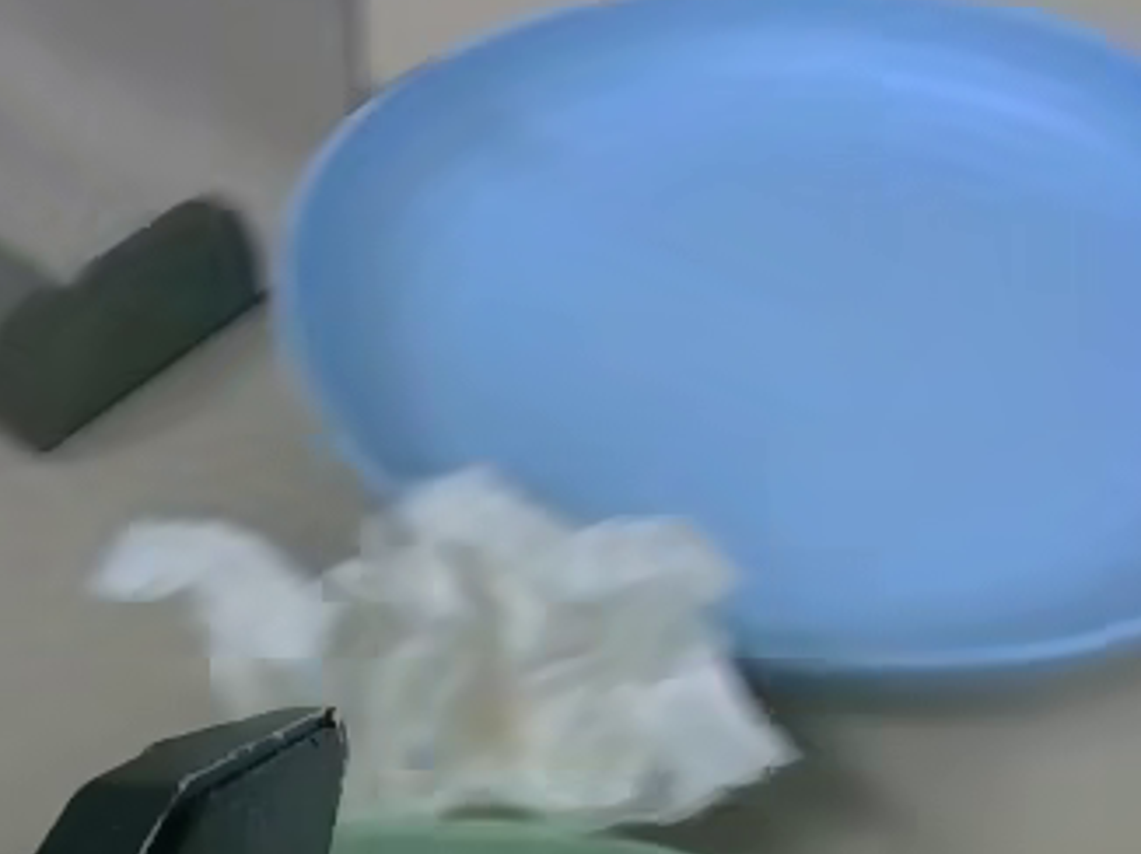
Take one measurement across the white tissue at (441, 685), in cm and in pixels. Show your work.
Physical size ≈ 3.8 cm
Endpoints: (436, 813), (451, 478)
Size in the image = √((451 - 436)² + (813 - 478)²) = 335 px
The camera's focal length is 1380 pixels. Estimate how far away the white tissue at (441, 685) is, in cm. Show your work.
Distance = focal length × physical size / size in the image = 1380 × 3.8 / 335 = 15.7 cm
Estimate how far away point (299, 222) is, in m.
0.224
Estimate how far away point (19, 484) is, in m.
0.232
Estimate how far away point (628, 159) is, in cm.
28.3
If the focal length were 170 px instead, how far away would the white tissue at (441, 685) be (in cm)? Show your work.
Distance = focal length × physical size / size in the image = 170 × 3.8 / 335 = 1.9 cm
